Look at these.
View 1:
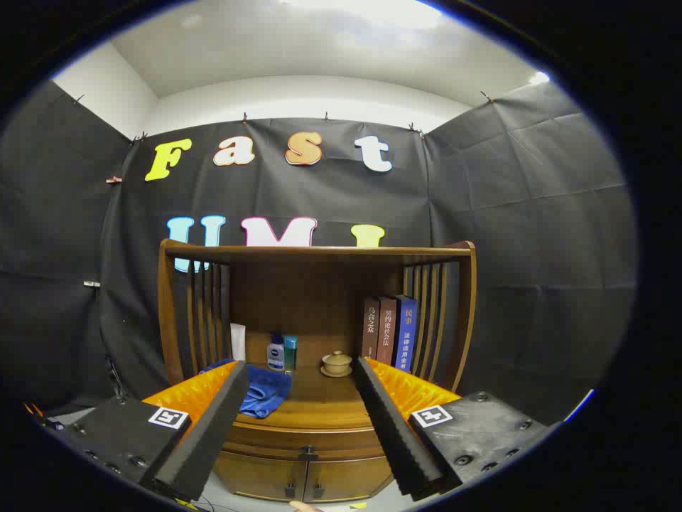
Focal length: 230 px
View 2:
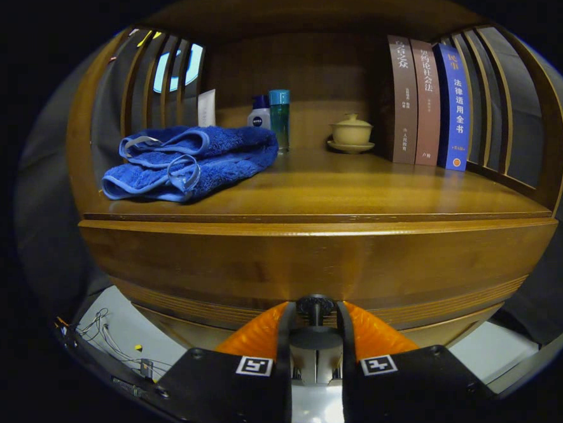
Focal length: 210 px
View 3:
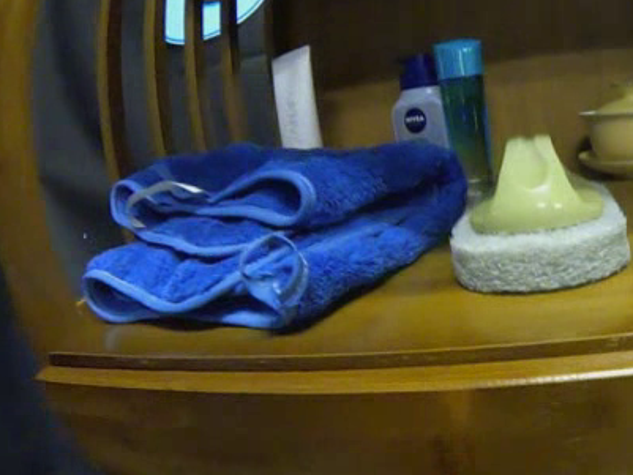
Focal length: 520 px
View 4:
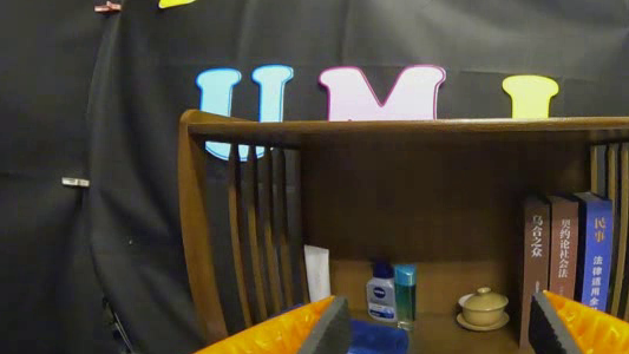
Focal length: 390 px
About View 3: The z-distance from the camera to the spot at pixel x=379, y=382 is 5.7 inches.
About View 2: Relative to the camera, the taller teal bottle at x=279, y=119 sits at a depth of 13.3 inches.
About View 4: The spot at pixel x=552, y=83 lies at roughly 35.4 inches from the camera.
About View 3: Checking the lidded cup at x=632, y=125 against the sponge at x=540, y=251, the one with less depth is the sponge.
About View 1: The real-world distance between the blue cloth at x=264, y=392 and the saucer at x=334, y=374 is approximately 9.5 inches.
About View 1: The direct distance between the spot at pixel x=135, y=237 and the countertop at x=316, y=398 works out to 47.8 inches.
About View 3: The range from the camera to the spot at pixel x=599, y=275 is 6.4 inches.
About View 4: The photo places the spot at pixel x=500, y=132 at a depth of 12.1 inches.
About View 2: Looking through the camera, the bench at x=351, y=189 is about 6.0 inches away.
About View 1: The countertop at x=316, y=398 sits 17.2 inches from the camera.
